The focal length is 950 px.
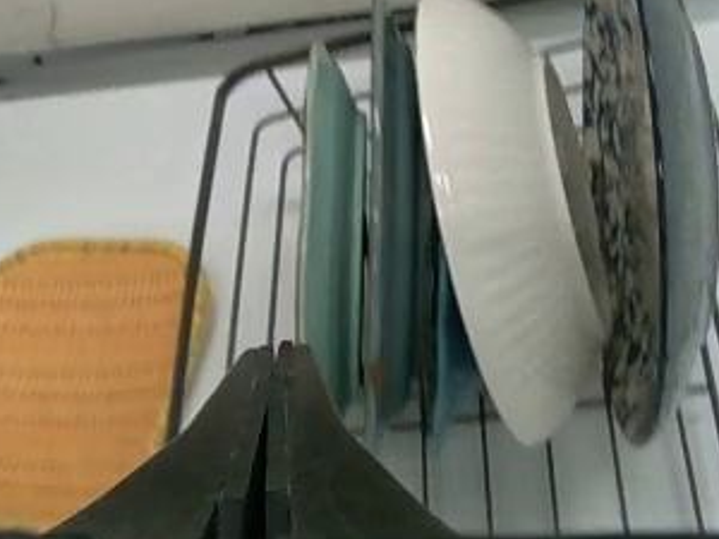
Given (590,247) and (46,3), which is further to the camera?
(46,3)

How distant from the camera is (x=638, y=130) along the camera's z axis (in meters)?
0.343

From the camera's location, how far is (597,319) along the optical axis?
0.368 metres

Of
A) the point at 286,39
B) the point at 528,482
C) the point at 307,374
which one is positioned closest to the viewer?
the point at 307,374

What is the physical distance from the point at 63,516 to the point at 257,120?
0.988 feet

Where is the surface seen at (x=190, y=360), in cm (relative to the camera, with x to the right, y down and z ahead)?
(-10.0, 5.3, 55.5)

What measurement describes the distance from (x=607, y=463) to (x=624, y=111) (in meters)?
0.177

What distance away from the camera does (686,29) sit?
1.032ft

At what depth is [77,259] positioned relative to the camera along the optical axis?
630mm

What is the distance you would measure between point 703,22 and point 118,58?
1.482ft

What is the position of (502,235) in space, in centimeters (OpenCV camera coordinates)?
(4.9, -1.2, 33.2)

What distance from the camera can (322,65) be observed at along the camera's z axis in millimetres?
394

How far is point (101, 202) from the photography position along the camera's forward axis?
2.228 ft

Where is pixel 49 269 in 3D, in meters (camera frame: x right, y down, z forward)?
(-0.213, 0.000, 0.638)

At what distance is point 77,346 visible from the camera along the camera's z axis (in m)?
0.594

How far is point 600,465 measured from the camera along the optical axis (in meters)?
0.454

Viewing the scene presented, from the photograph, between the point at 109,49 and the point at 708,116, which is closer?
the point at 708,116

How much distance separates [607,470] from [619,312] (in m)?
0.108

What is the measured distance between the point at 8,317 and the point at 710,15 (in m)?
0.493

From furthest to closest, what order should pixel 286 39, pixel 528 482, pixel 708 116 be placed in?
pixel 286 39
pixel 528 482
pixel 708 116

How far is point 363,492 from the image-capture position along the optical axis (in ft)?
0.291

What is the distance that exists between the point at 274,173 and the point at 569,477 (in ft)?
0.949
